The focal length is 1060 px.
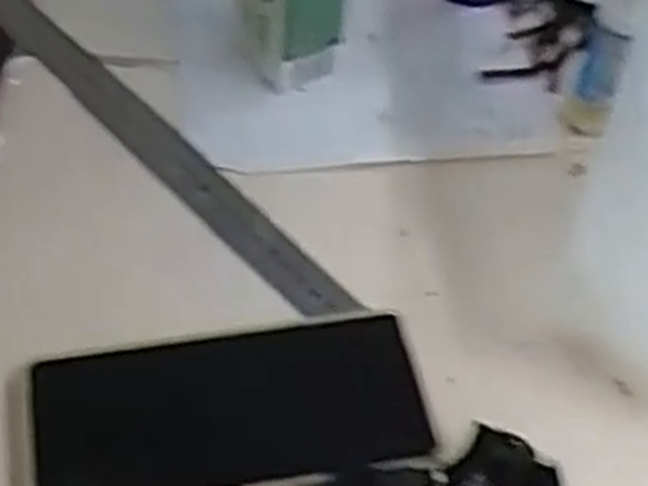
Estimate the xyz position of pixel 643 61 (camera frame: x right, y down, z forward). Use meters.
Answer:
(0.132, -0.075, 0.453)

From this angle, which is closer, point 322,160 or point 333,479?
point 333,479

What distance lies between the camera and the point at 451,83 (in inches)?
22.66

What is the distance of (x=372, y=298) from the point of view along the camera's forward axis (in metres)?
0.479

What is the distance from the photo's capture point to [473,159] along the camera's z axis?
21.17 inches

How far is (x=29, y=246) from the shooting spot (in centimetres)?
60.4

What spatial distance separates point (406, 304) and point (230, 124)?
14.5cm

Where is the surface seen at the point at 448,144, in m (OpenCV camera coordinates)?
(0.063, -0.050, 0.546)

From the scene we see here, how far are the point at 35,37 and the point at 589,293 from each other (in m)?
0.318

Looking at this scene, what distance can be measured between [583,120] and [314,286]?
0.554 feet

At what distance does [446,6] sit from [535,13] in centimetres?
5.0

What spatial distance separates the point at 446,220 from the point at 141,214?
0.504ft

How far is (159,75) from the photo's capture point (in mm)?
570

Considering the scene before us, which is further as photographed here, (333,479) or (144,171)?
(144,171)

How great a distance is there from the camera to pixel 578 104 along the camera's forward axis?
0.547 metres

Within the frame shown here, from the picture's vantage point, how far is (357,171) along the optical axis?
52.6 cm

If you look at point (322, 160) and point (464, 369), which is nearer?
point (464, 369)

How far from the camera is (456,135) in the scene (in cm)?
55.1

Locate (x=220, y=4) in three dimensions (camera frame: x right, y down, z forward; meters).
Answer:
(-0.062, -0.141, 0.636)

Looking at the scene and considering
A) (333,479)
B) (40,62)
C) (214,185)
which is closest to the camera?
(333,479)

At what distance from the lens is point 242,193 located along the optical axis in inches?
20.31

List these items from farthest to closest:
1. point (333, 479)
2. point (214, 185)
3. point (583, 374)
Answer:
point (214, 185) > point (583, 374) > point (333, 479)

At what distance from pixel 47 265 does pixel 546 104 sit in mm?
287
